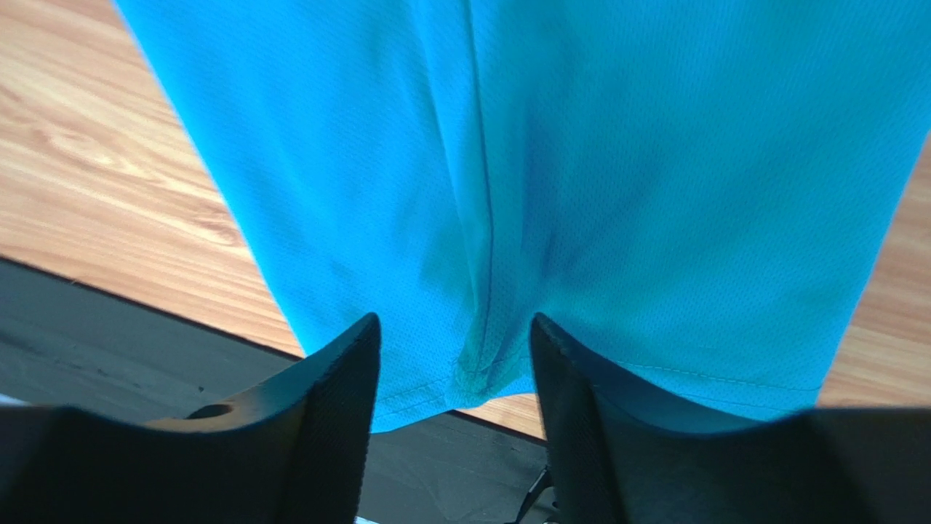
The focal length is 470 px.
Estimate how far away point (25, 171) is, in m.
0.18
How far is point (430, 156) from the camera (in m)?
0.14
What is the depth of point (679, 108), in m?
0.12
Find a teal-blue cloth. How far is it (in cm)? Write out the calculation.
Location: (612, 164)
Edge pixels: (234, 215), (892, 215)
Apparent size = 892 − 234 = 658 px
Real size ≈ 20.0 cm
Depth = focal length × real size ÷ apparent size = 470 × 20.0 ÷ 658 = 14.3 cm
